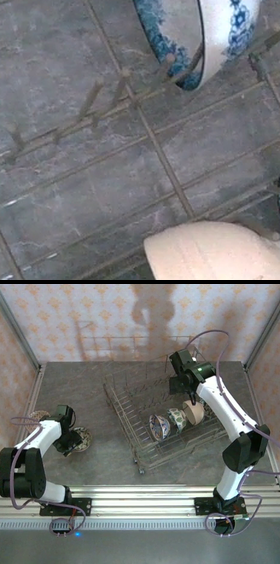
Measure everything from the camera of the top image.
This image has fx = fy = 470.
Seen from the camera, the spot at pixel (100, 33) lies at a depth of 13.0 in.
Seen from the camera, the spot at pixel (84, 71) lies at a depth of 13.6 in.
Seen from the camera, the spot at pixel (180, 135) lies at a depth of 13.4 in.
Seen from the camera, the spot at pixel (91, 271) lies at a depth of 12.5 in.
Seen from the camera, the spot at pixel (153, 211) lies at a depth of 12.9 in.
